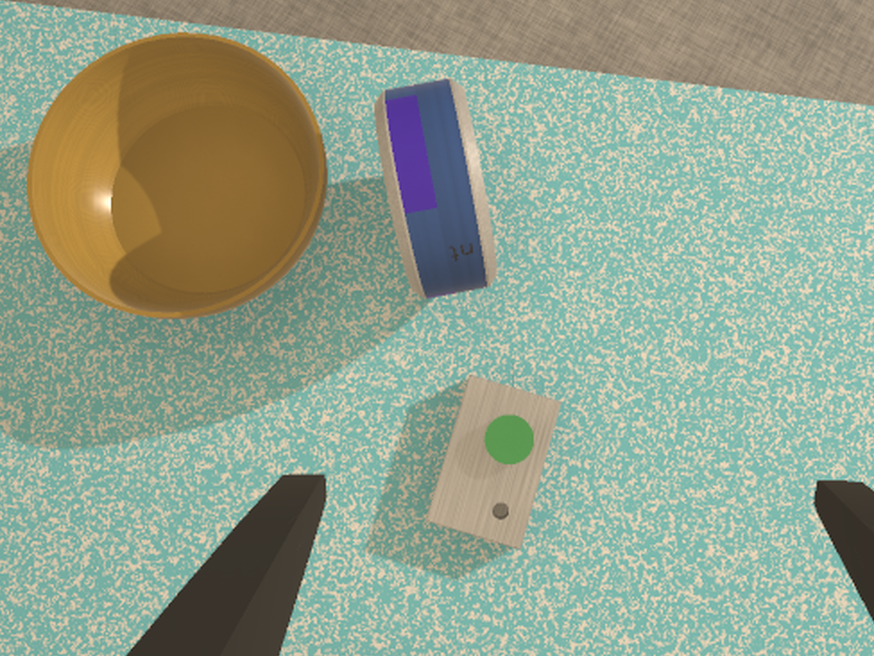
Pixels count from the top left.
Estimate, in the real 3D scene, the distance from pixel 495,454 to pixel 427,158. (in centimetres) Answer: 12.6
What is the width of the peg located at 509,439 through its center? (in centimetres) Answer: 2.1
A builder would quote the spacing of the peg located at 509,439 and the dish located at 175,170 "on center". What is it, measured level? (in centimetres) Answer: 17.5
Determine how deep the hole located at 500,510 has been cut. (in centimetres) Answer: 1.2
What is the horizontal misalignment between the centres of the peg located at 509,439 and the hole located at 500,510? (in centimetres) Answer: 3.0
